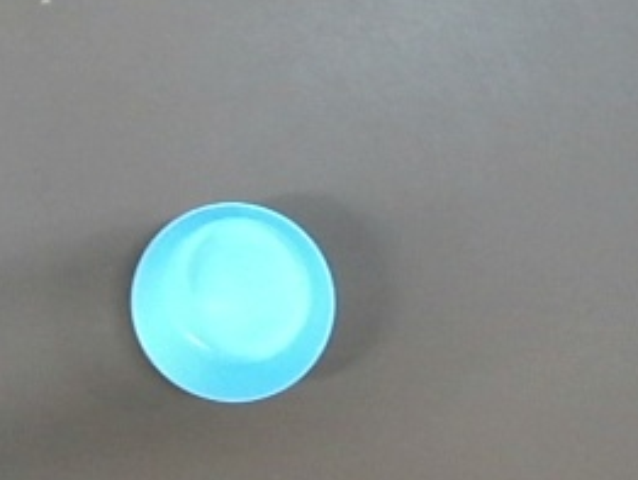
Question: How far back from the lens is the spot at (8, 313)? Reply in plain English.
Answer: 600 mm, roughly.

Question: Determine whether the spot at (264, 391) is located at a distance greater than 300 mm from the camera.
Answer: Yes

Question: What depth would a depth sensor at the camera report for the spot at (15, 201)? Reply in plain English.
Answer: I'd say 590 mm.

